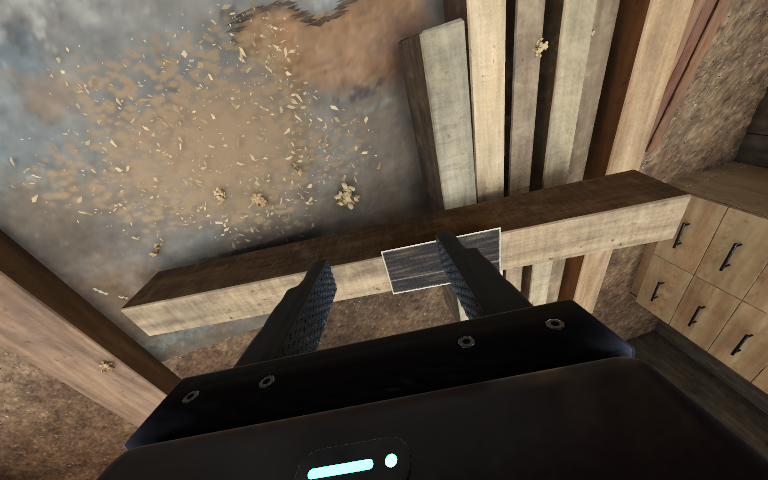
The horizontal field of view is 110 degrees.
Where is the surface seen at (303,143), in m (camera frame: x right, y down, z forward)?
(-0.102, -0.122, 0.344)

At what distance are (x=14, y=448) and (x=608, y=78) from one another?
290.4 cm

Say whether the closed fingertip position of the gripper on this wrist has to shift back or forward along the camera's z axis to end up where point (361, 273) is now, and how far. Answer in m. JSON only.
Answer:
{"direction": "forward", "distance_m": 0.121}

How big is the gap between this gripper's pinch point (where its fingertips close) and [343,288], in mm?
147

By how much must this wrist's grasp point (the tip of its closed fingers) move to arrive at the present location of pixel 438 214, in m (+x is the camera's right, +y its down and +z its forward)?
(0.067, -0.047, 0.153)

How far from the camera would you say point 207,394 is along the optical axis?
0.069 meters

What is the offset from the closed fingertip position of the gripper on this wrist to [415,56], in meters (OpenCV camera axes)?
(0.031, -0.199, 0.086)

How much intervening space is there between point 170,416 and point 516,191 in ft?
1.398

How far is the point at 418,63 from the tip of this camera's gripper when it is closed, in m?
0.211

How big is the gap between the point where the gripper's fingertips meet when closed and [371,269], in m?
0.120

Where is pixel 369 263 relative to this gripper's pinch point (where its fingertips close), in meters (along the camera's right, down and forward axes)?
(-0.016, 0.011, 0.113)

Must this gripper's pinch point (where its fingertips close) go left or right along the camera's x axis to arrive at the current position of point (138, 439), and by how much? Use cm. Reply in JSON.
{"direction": "left", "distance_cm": 5.5}

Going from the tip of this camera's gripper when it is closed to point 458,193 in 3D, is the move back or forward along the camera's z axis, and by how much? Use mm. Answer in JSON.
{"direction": "forward", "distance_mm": 151}

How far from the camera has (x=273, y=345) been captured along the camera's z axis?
0.336 ft

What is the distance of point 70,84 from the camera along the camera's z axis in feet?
0.890

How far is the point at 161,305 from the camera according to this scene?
326 mm

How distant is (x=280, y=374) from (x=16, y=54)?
1.379ft

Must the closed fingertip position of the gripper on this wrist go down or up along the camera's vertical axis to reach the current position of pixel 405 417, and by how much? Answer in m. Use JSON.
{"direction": "down", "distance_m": 0.017}

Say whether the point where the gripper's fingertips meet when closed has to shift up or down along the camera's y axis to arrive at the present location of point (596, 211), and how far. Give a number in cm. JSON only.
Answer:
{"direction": "up", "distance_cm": 4.4}

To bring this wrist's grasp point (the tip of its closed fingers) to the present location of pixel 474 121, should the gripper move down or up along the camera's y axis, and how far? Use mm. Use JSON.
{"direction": "up", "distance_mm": 154}
